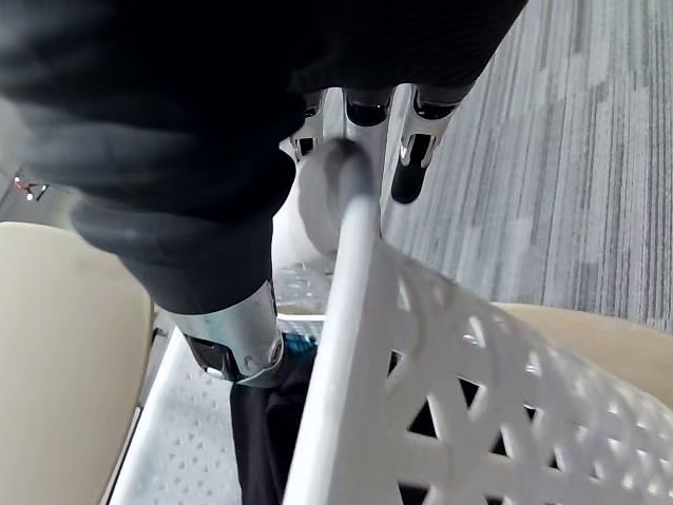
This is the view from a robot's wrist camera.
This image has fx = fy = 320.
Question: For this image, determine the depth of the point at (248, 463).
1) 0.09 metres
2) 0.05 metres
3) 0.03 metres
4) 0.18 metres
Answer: 4) 0.18 metres

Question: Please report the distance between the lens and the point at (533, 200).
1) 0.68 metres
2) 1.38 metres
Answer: 1) 0.68 metres

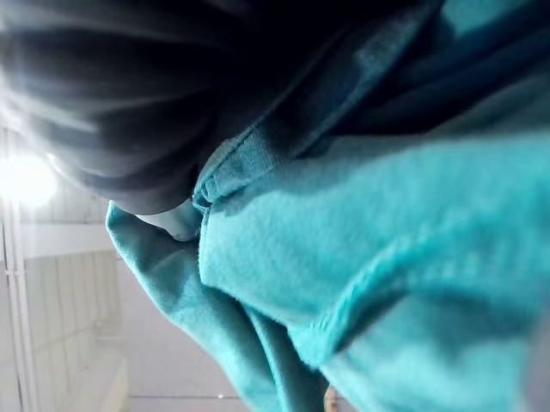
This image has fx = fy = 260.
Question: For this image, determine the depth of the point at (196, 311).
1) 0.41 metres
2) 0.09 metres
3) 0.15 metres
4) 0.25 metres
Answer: 2) 0.09 metres

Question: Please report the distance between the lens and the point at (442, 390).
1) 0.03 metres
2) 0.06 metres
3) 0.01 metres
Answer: 2) 0.06 metres

